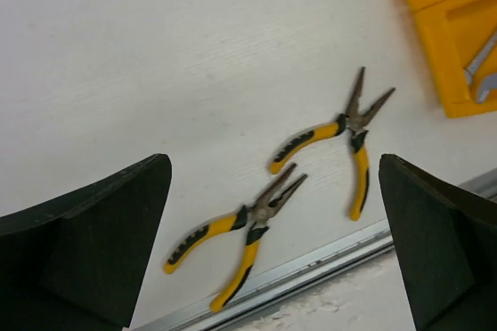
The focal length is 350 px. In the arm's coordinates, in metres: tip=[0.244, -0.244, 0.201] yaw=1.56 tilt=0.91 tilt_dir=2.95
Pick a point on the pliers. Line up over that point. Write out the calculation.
Pliers: at (251, 251)
Where the gripper would land: (237, 141)
Gap right in the image: about 0.011 m
Gap up in the image: about -0.109 m
Image right, in the arm's axes = (cos(yaw), sin(yaw)) = (cos(1.56), sin(1.56)) = (0.011, 1.000)
Image up, in the arm's axes = (-sin(yaw), cos(yaw)) = (-1.000, 0.011)
Move = gap right * image right + gap up * image up = 0.011 * (0.011, 1.000) + (-0.109) * (-1.000, 0.011) = (0.109, 0.010) m
Target = tip + move = (0.244, -0.244) + (0.109, 0.010) = (0.353, -0.234) m
Length of the move = sqrt(0.109^2 + 0.010^2) = 0.109 m
Lined up to begin with (within 0.02 m)? 0.109 >= 0.02, so no
